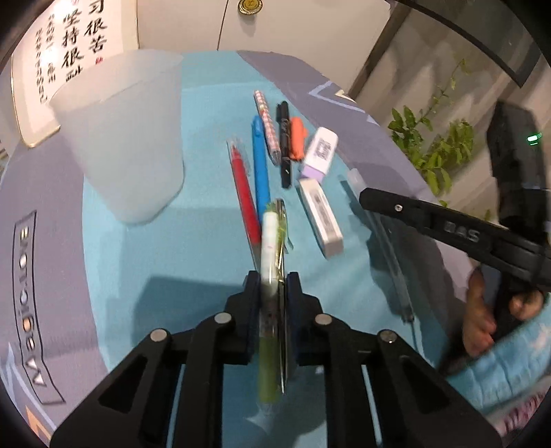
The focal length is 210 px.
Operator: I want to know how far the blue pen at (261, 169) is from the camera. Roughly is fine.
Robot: I'd estimate 16 cm.
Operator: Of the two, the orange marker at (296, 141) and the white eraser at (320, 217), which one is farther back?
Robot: The orange marker is deeper.
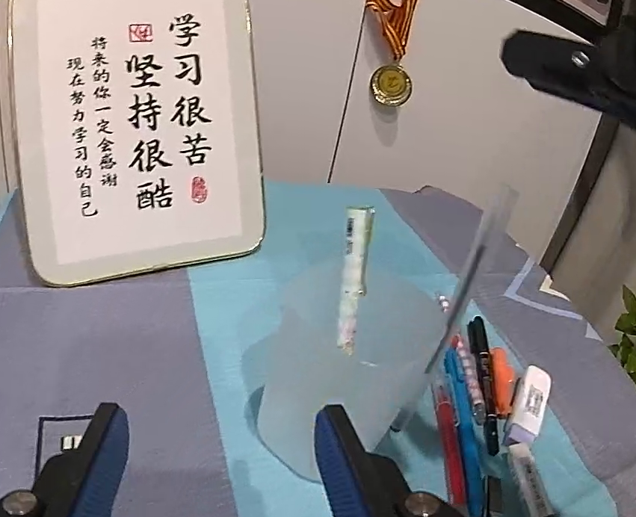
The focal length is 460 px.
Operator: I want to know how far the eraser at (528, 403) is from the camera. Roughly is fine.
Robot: I'd estimate 29 cm.
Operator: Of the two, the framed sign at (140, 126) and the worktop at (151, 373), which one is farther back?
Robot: The framed sign is deeper.
